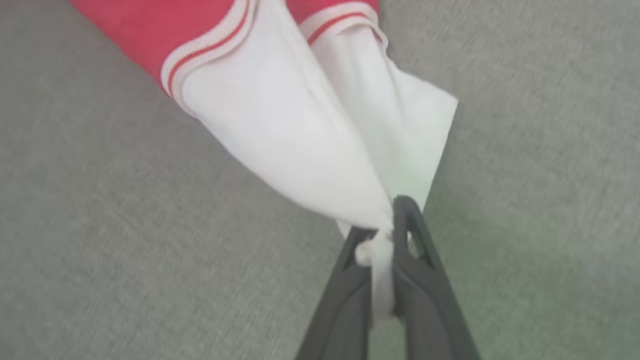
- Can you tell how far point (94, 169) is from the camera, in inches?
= 8.0
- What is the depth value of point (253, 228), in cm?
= 18.3
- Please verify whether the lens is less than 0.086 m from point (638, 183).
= no
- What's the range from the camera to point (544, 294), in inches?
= 6.2
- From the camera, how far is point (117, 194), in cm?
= 19.9
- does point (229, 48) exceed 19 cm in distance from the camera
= no
